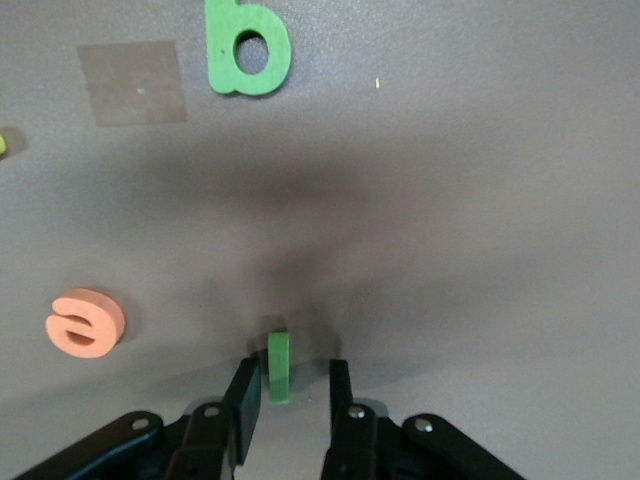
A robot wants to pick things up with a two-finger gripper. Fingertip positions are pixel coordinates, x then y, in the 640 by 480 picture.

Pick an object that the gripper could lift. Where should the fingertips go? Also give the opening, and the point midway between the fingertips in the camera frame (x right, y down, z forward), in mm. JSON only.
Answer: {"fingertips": [[243, 363], [315, 362]], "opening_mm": 29, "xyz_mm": [-17, 49, 156]}

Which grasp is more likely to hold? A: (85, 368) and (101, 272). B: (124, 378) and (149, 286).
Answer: A

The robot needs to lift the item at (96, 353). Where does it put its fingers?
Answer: [[32, 278], [139, 358]]

